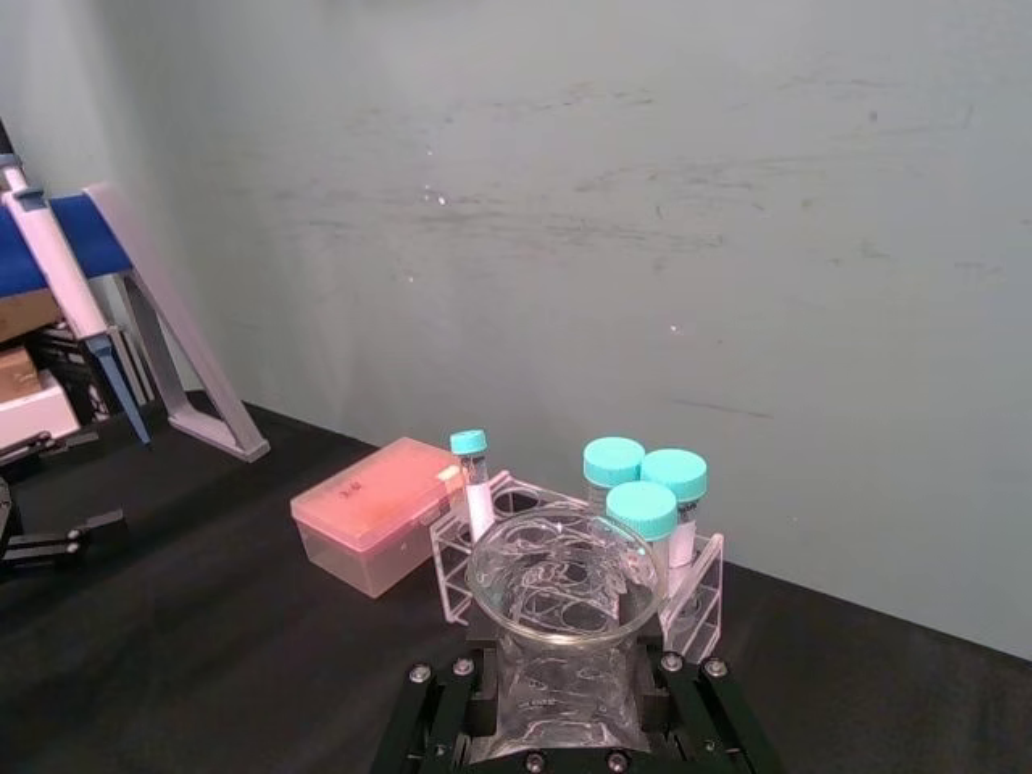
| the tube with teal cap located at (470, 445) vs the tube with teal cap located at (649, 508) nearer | The tube with teal cap located at (649, 508). |
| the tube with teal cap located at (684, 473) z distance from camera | 13 in. |
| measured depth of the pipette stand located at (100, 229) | 22 in. |
